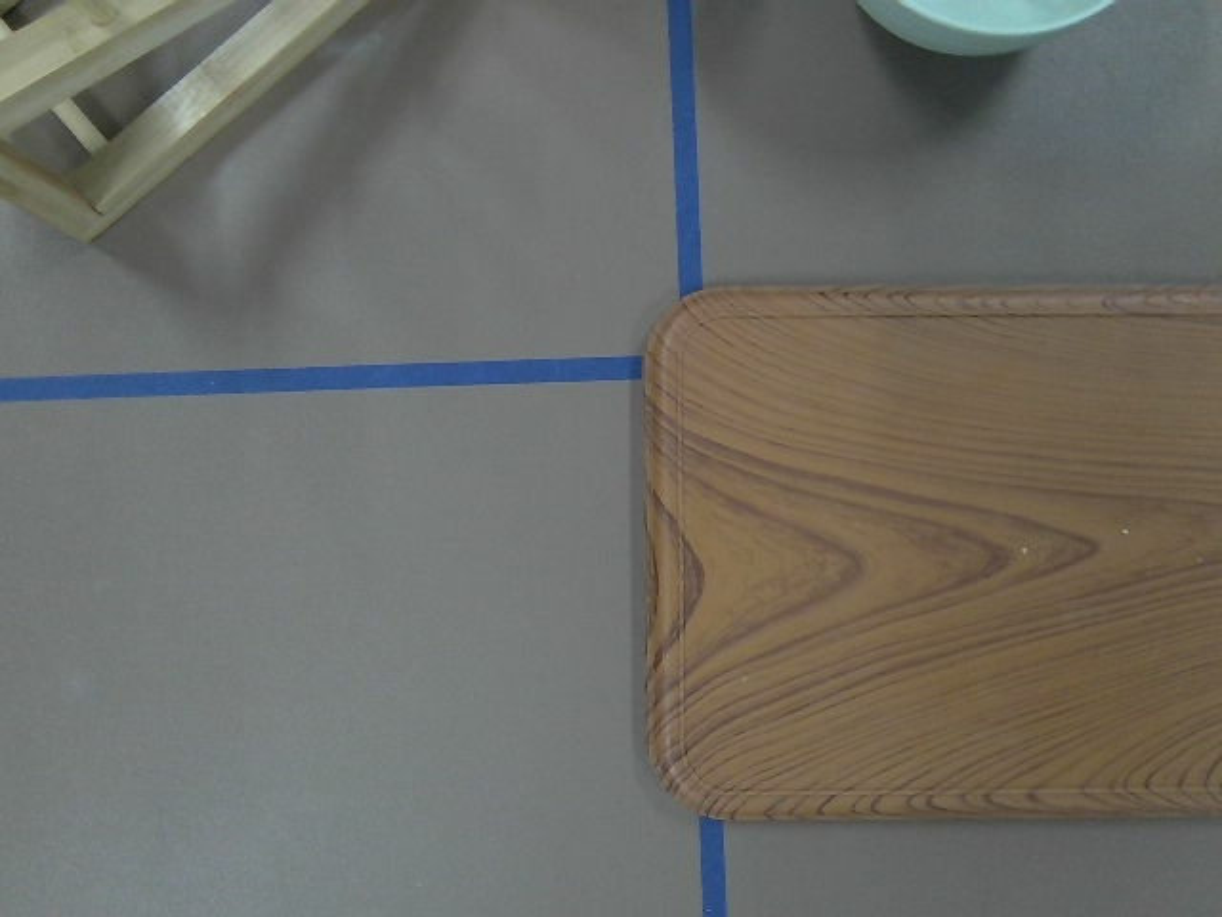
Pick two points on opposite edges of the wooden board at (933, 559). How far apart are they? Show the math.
Real size ≈ 21.4 cm
Opposite edges: (933, 291), (933, 816)
Size in pixels = 816 − 291 = 525 px
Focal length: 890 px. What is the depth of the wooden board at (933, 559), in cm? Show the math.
Distance from the camera = focal length × real size / size in pixels = 890 × 21.4 / 525 = 36.3 cm
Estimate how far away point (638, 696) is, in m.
0.369
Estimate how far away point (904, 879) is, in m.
0.364
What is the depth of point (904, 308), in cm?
36.5
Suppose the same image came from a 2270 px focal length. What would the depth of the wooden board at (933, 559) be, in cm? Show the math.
Distance from the camera = focal length × real size / size in pixels = 2270 × 21.4 / 525 = 92.5 cm
